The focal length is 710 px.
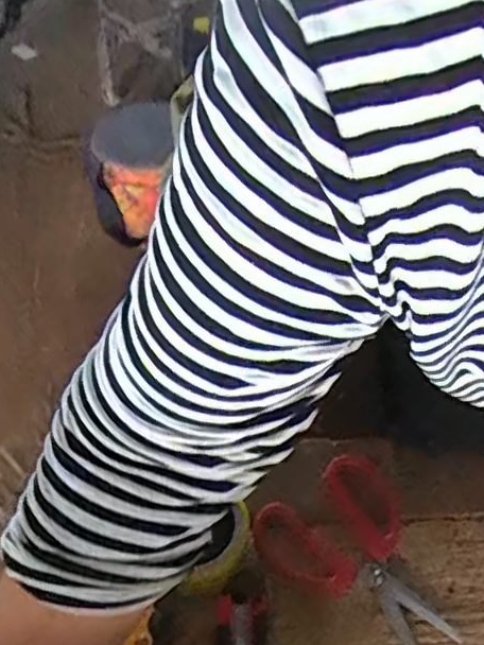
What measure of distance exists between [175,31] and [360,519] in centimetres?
146.9

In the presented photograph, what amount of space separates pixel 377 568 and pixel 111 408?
35.5 centimetres

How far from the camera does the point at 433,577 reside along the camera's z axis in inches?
23.71

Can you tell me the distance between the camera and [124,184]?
163.7 cm

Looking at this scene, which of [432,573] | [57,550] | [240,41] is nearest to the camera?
[240,41]

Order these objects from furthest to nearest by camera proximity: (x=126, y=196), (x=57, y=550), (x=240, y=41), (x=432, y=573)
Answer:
(x=126, y=196) → (x=432, y=573) → (x=57, y=550) → (x=240, y=41)

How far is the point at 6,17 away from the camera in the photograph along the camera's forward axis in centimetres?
235.4

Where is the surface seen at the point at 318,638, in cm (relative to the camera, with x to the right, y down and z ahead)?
(6.3, 25.9, 56.6)

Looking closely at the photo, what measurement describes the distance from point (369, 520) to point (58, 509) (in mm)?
344

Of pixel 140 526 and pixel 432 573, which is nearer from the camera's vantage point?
pixel 140 526

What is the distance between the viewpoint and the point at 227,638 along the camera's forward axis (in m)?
0.558

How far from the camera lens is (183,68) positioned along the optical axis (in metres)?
1.753

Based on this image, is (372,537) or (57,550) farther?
(372,537)

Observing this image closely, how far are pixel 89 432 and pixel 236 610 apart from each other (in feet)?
0.934

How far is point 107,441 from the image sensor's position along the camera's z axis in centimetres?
36.0

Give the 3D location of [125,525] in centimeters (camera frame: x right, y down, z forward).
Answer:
(-6.0, 10.6, 36.7)

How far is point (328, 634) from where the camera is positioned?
0.568 meters

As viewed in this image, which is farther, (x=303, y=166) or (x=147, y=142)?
(x=147, y=142)

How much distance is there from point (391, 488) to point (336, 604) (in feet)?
0.380

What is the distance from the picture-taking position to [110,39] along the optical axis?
2027 mm

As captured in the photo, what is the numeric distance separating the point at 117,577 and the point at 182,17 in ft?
5.300

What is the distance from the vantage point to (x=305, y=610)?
57.7cm

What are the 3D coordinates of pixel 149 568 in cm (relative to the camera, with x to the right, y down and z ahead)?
(-4.9, 13.1, 37.4)
